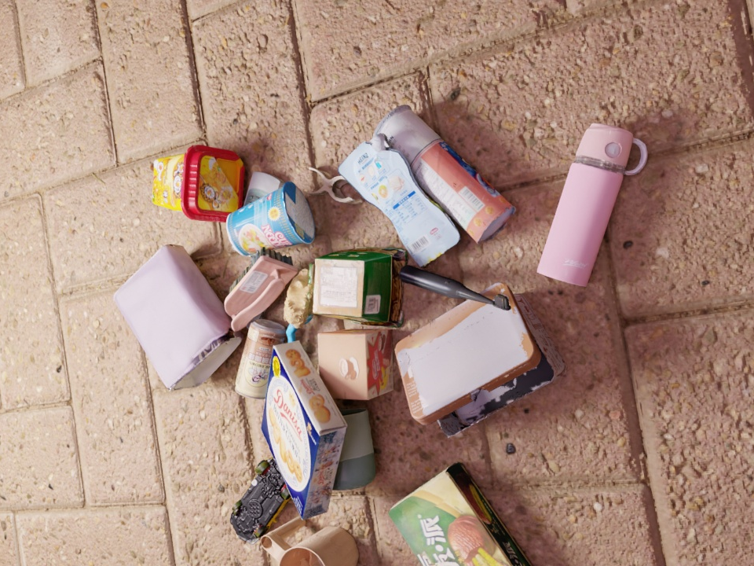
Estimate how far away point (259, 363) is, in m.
1.105
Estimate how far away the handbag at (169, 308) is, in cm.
117.8
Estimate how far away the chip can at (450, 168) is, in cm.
98.7
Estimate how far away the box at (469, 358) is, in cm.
92.8
